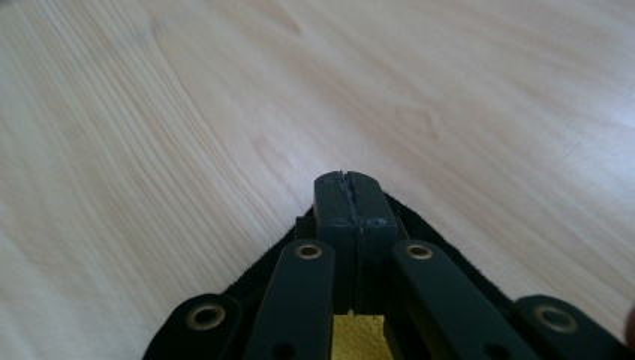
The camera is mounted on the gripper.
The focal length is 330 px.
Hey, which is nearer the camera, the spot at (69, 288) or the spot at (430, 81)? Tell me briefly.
The spot at (69, 288) is nearer the lens.
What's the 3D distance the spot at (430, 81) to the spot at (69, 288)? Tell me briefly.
Approximately 0.170 m.
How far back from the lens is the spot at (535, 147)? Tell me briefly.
Around 0.136 m.
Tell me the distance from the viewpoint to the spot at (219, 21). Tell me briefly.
It's 0.172 m away.
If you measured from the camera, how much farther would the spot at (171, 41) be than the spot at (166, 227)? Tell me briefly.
Close to 0.041 m.
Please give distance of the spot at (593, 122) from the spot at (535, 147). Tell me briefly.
It's about 0.031 m.
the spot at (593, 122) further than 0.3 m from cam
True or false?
False.
